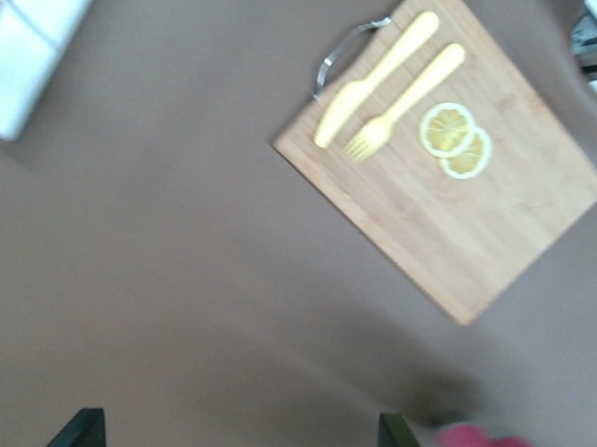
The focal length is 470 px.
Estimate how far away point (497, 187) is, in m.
0.54
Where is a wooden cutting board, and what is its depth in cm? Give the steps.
Location: (463, 237)
Edge pixels: (365, 234), (523, 76)
Apparent size = sqrt((523 - 365)**2 + (234 - 76)**2) = 223 px
Actual size ~ 24.2 cm
Distance = focal length * actual size / apparent size = 470 * 24.2 / 223 = 51.0 cm
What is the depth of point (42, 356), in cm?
54.9
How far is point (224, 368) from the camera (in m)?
0.58
